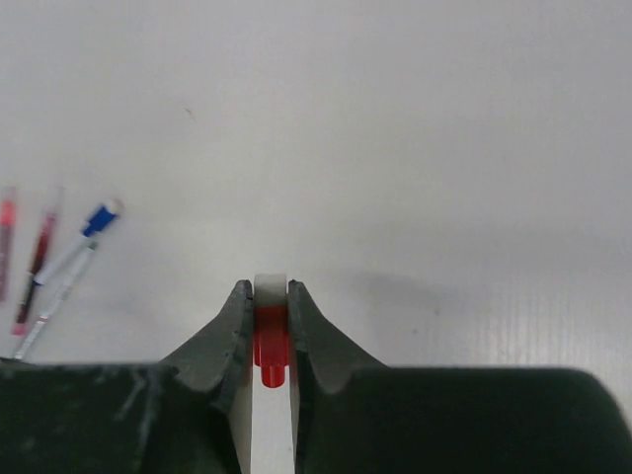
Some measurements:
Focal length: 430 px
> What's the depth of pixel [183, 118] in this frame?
Roughly 346 mm
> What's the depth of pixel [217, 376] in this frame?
Roughly 68 mm
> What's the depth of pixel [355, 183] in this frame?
Roughly 293 mm
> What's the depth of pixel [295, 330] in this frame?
Roughly 99 mm
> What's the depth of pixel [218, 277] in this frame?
Roughly 313 mm
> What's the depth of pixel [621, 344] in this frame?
Roughly 236 mm
